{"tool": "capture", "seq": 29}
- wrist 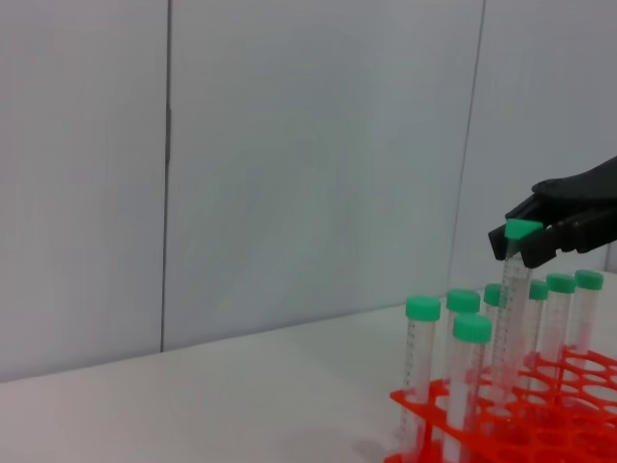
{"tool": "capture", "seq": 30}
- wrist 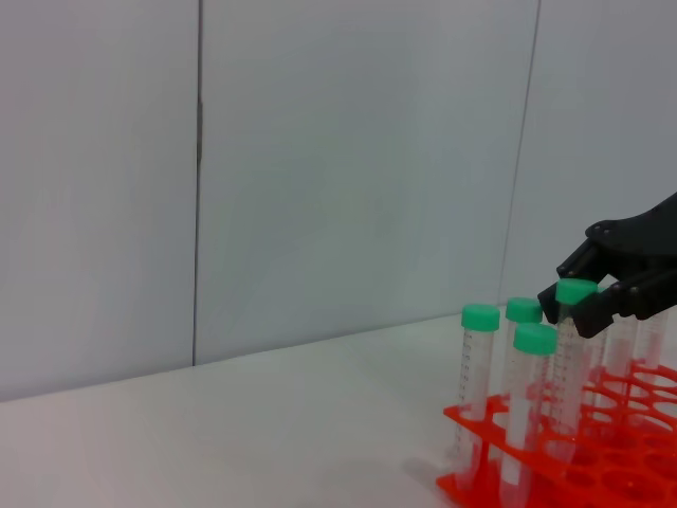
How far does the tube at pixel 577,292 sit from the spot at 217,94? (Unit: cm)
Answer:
approx. 31.3 cm
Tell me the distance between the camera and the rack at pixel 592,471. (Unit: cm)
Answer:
approx. 33.0 cm
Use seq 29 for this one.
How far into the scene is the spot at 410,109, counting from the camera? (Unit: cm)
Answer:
approx. 68.2 cm
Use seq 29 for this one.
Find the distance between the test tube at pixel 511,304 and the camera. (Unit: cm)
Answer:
approx. 37.3 cm
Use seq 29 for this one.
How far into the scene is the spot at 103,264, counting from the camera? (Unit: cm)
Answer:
approx. 51.7 cm
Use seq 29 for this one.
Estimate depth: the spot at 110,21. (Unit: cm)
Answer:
approx. 47.9 cm
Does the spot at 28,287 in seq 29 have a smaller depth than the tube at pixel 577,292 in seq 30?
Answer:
no
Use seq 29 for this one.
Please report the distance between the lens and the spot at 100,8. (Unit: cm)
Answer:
approx. 47.3 cm
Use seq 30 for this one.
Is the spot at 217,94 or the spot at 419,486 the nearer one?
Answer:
the spot at 419,486
